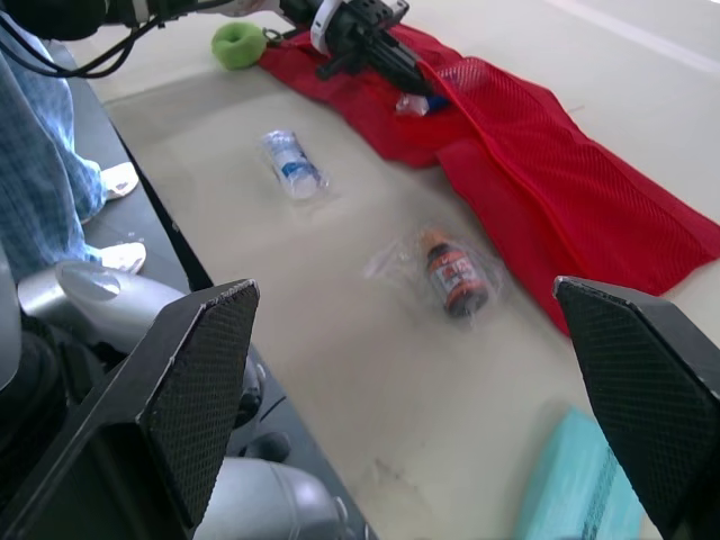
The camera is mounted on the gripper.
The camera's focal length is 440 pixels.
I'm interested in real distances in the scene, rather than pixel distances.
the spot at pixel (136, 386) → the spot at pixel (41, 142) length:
1.032 meters
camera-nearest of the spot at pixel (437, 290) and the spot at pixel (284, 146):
the spot at pixel (437, 290)
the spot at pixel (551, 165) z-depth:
0.351 meters
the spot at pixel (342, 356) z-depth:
0.258 meters
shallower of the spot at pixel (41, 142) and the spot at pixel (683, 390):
the spot at pixel (683, 390)
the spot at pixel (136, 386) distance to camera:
0.060 meters
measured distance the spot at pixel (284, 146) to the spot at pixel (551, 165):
0.213 meters
